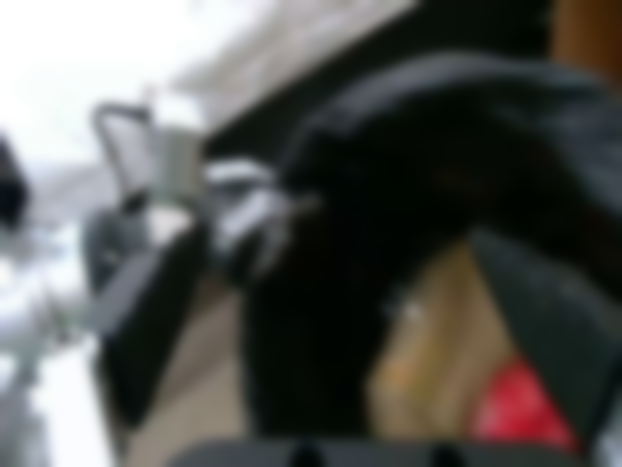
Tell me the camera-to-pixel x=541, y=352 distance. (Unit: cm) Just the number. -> 8.7
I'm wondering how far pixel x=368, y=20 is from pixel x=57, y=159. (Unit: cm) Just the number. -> 47.1
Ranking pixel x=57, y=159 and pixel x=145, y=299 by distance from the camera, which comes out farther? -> pixel x=57, y=159
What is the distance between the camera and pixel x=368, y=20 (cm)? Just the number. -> 50.1
